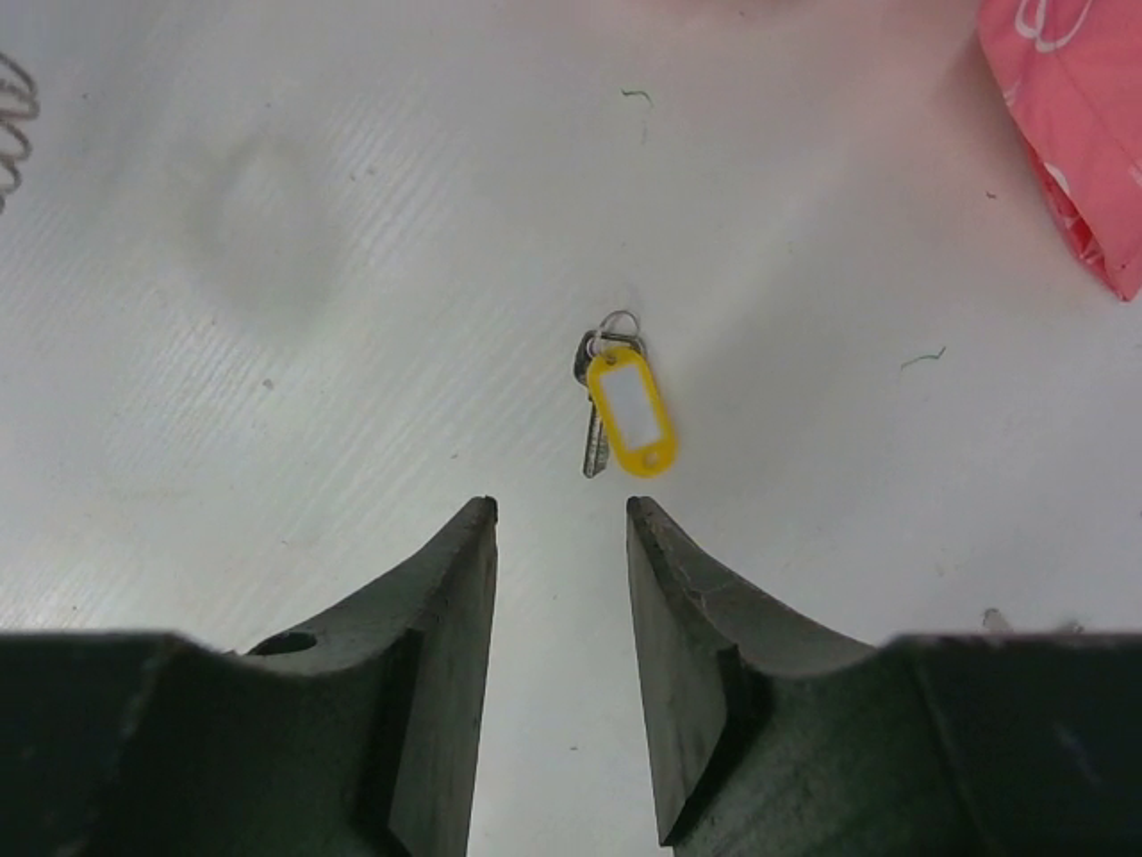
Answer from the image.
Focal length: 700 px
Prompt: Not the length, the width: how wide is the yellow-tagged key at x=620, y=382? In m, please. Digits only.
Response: 0.022

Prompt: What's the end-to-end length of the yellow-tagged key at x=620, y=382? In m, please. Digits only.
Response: 0.049

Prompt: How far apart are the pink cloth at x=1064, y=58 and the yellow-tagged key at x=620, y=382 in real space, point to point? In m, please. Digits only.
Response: 0.154

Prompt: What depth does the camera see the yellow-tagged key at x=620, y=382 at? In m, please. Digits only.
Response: 0.244

